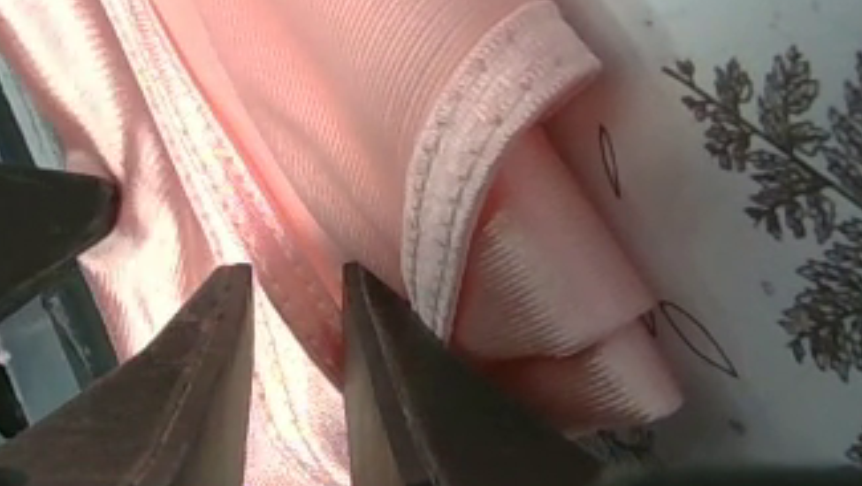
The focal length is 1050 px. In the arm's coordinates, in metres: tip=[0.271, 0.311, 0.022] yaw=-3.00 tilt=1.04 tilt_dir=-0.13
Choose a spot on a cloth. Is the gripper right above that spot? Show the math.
Cloth: at (263, 22)
Going straight down, the gripper lands at: (365, 261)
Error right in the image ≈ -0.009 m
Error up in the image ≈ 0.039 m
Image right, in the arm's axes = (cos(yaw), sin(yaw)) = (cos(-3.00), sin(-3.00)) = (-0.990, -0.141)
Image up, in the arm's axes = (-sin(yaw), cos(yaw)) = (0.141, -0.990)
Move = error right × image right + error up × image up = -0.009 × (-0.990, -0.141) + 0.039 × (0.141, -0.990) = (0.014, -0.037) m
Goal = tip + move = (0.271, 0.311) + (0.014, -0.037) = (0.285, 0.274) m
Length of the move = √(0.014² + (-0.037)²) = 0.040 m
Lined up (within 0.02 m)? 0.040 ≥ 0.02, so no
